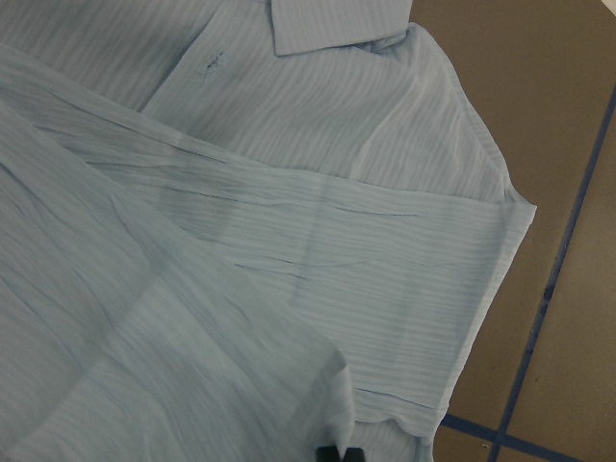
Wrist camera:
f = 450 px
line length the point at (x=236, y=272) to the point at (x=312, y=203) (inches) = 2.7
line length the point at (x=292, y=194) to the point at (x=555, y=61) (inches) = 11.0
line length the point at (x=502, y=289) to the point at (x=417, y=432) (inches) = 5.3
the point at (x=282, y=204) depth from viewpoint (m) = 0.280
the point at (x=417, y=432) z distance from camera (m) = 0.316
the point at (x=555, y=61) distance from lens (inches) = 15.3
